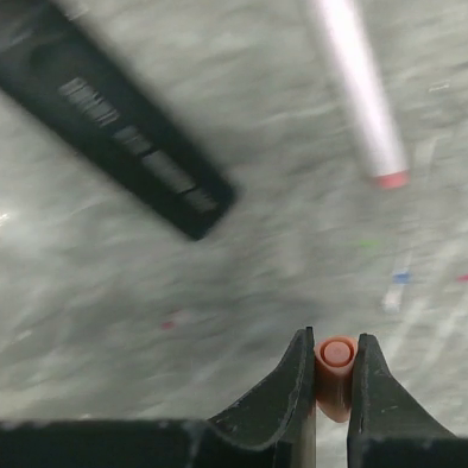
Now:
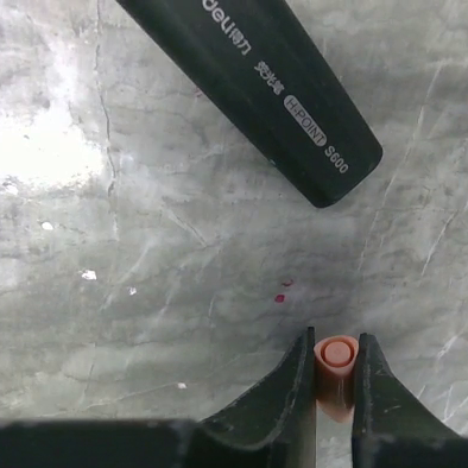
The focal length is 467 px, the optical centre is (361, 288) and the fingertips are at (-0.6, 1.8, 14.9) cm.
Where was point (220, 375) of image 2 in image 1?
[123, 401]
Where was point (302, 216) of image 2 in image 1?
[177, 251]
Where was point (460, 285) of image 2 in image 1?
[329, 294]
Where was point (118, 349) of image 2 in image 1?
[15, 392]
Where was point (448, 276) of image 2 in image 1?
[317, 287]
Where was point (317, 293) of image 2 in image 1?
[202, 316]
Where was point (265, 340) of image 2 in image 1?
[160, 364]
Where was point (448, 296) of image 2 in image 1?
[320, 304]
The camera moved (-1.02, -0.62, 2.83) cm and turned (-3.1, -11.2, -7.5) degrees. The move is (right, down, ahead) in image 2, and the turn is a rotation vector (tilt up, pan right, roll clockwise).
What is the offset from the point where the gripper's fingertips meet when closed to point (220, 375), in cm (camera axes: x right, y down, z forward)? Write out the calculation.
In image 1: (123, 401)
Lens distortion: small
With the camera's turn undone = (123, 401) rotated by (3.1, 11.2, 7.5) degrees = (221, 344)
Disparity in y = 344 − 375 = -31 px
Pixels from centre = 344 − 288 = 56 px
Depth = (focal length × move down − pixels from centre × move ahead) ÷ disparity = (467 × (-0.62) − 56 × 2.83) ÷ (-31) = (-289.54 − 158.48) ÷ (-31) = -448.02 ÷ (-31) = 14.5 cm
Right of the camera = (x − centre x) × depth ÷ focal length = (220 − 361) × 14.5 ÷ 467 = -4.4 cm
Down from the camera = (y − centre y) × depth ÷ focal length = (375 − 288) × 14.5 ÷ 467 = 2.7 cm
From the fingertips = (right, down, depth) − fingertips = (-4.4, 2.7, 14.5) − (-0.6, 1.8, 14.9) = (-3.8, 0.9, -0.4) cm
If I closed now, would that point be between the fingertips? maybe
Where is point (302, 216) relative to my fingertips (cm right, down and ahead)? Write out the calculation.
In image 1: (177, 251)
Lens distortion: small
With the camera's turn undone = (177, 251) rotated by (3.1, 11.2, 7.5) degrees = (283, 211)
Disparity in x = 283 − 302 = -19 px
Pixels from centre = 283 − 361 = -78 px
Depth = (focal length × move right − pixels from centre × move ahead) ÷ disparity = (467 × (-1.02) − (-78) × 2.83) ÷ (-19) = (-476.34 − (-220.74)) ÷ (-19) = -255.6 ÷ (-19) = 13.5 cm
Right of the camera = (x − centre x) × depth ÷ focal length = (302 − 361) × 13.5 ÷ 467 = -1.7 cm
Down from the camera = (y − centre y) × depth ÷ focal length = (216 − 288) × 13.5 ÷ 467 = -2.1 cm
From the fingertips = (right, down, depth) − fingertips = (-1.7, -2.1, 13.5) − (-0.6, 1.8, 14.9) = (-1.1, -3.9, -1.4) cm
If I closed now, would that point be between the fingertips? no
